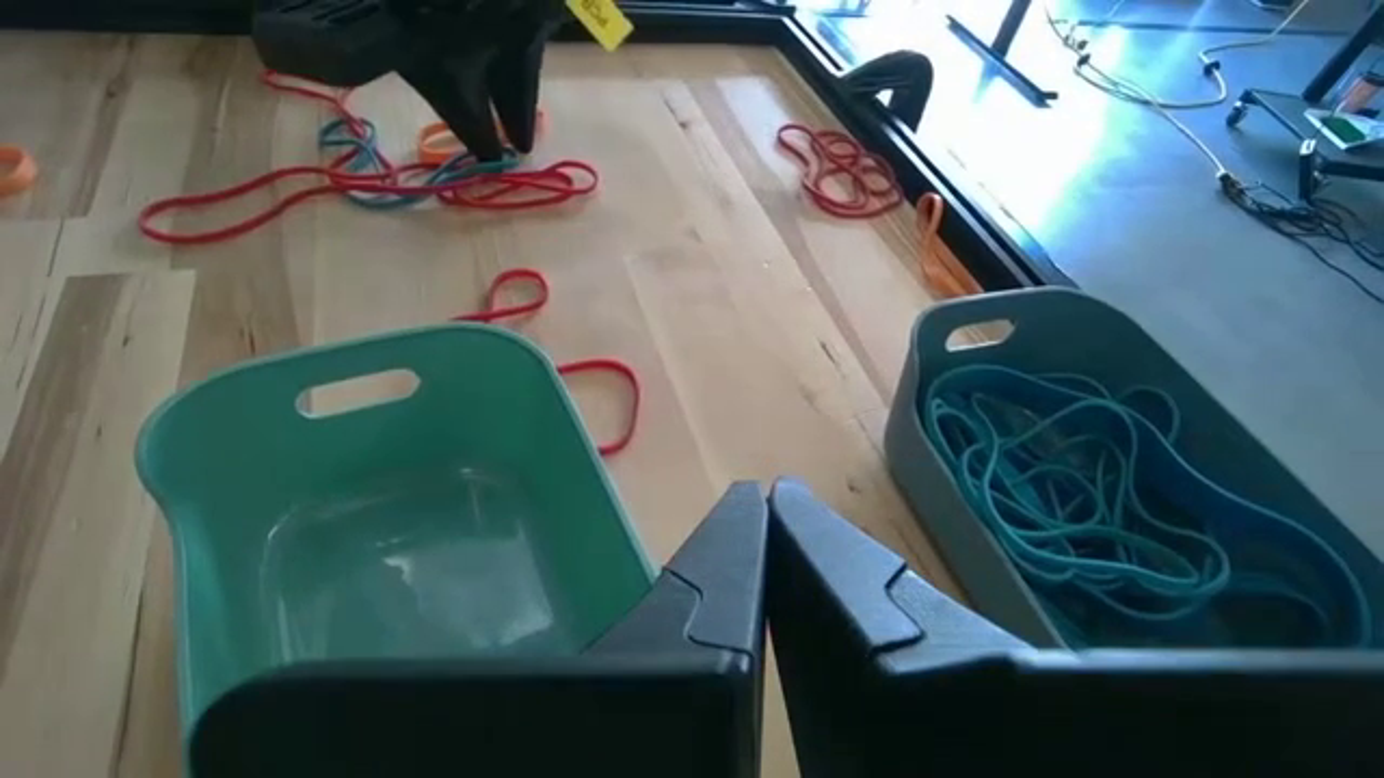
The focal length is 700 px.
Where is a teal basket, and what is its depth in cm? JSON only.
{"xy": [401, 528], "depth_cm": 22.3}
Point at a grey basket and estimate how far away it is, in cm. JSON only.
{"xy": [1073, 336], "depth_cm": 27.9}
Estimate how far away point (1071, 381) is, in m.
0.28
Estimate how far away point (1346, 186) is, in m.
2.57
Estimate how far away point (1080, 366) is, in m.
0.28
